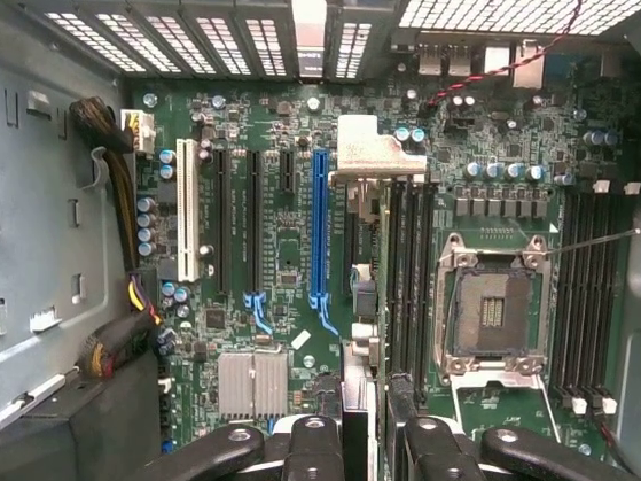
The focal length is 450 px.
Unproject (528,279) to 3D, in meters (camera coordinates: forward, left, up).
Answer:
(0.292, -0.137, -0.026)

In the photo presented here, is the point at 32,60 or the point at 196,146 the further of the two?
the point at 196,146

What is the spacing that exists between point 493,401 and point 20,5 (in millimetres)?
332

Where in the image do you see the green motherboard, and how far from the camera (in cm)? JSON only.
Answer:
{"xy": [270, 115], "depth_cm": 28.5}

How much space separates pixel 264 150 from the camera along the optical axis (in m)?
0.287

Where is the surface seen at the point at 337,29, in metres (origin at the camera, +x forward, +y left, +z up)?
(0.196, -0.008, 0.091)

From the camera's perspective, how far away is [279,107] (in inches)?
11.19

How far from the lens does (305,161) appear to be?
11.31 inches

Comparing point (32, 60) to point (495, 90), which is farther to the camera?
point (495, 90)

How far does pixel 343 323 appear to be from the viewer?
0.969 feet

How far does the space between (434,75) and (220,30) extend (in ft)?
0.426

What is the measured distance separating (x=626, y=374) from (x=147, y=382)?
30.7 centimetres

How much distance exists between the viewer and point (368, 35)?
204mm

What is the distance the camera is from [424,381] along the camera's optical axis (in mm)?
295

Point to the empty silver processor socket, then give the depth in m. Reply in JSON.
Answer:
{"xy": [492, 312], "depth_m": 0.294}

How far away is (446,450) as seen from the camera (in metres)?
0.094

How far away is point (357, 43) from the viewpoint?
21.3 cm

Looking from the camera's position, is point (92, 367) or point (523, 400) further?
point (523, 400)

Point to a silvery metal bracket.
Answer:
(372, 152)

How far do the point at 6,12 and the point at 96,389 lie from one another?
162 mm
